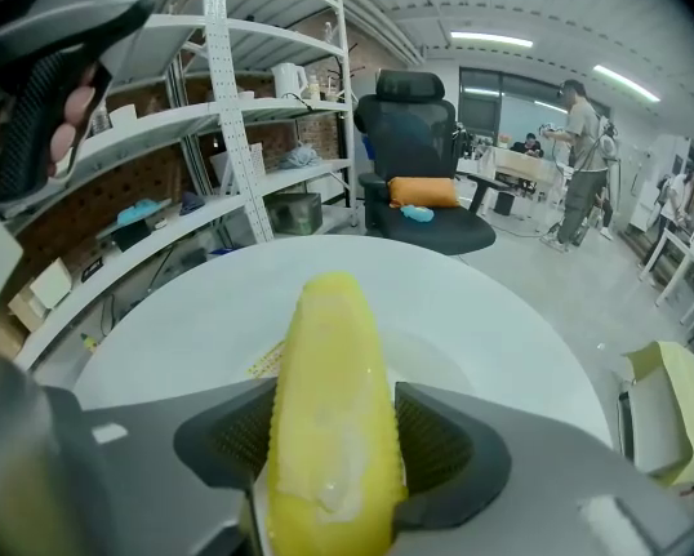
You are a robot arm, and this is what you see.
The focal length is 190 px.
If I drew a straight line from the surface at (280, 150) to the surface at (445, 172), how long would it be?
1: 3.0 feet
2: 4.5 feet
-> 2
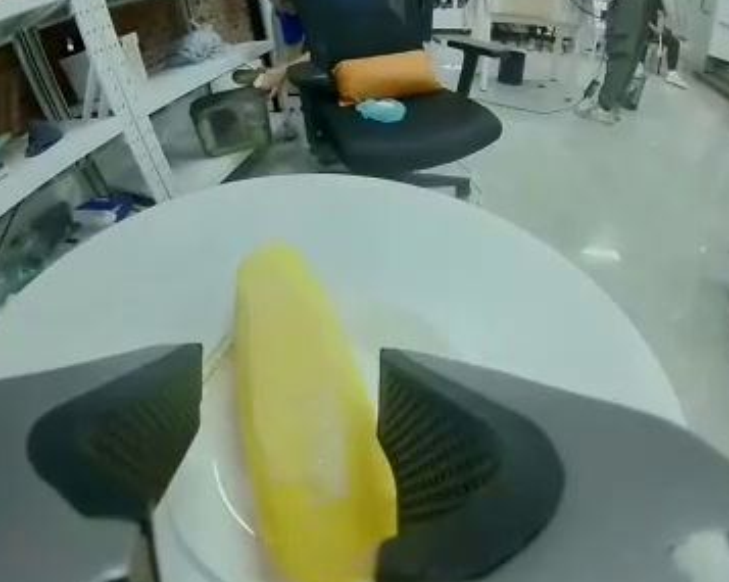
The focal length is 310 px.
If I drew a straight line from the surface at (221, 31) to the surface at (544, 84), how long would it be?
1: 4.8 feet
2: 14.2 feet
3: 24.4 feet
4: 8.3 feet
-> 4
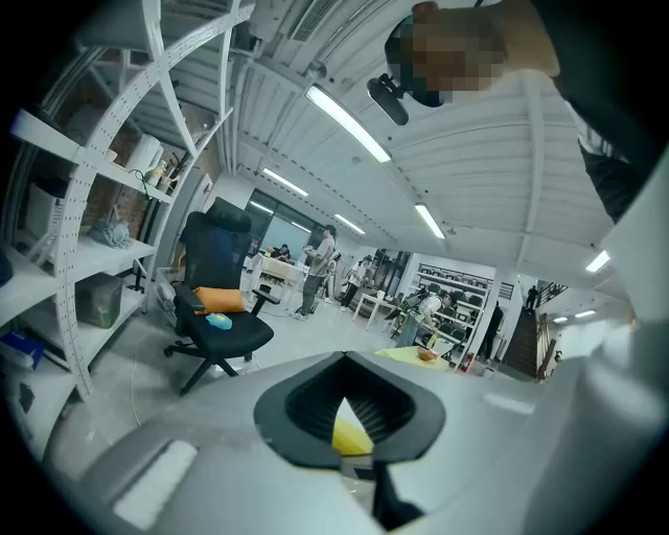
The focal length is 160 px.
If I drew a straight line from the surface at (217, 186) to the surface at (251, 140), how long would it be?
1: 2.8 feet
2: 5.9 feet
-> 2
